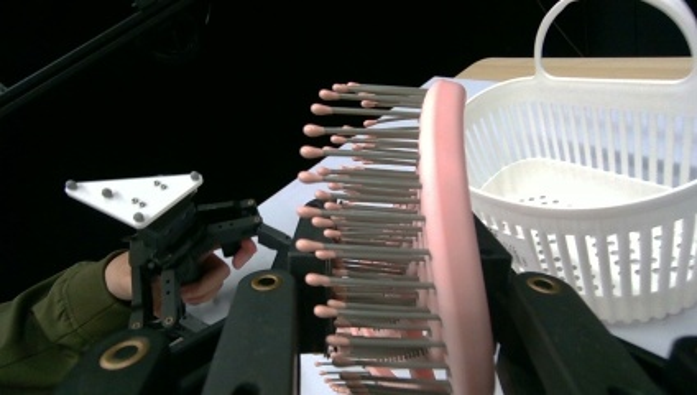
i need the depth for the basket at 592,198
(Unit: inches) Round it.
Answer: That's 10in.
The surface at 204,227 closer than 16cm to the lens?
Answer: No.
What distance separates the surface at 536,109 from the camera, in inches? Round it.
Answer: About 10in from the camera.
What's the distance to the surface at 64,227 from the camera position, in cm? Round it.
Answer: It's 90cm away.
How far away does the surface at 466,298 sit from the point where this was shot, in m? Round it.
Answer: Around 0.07m.
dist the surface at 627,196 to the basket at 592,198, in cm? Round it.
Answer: Approximately 2cm.
